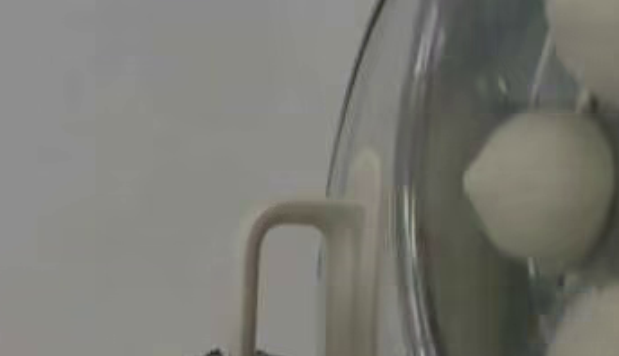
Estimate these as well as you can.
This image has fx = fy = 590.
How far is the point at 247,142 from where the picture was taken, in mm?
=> Roughly 505 millimeters
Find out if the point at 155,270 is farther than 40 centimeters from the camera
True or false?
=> True
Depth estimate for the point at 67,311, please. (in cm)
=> Roughly 48.1 centimeters
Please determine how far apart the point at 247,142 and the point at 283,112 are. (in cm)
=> Roughly 4.0 centimeters
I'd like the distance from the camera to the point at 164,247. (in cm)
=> Roughly 49.3 centimeters
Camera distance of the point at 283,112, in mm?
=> Roughly 509 millimeters
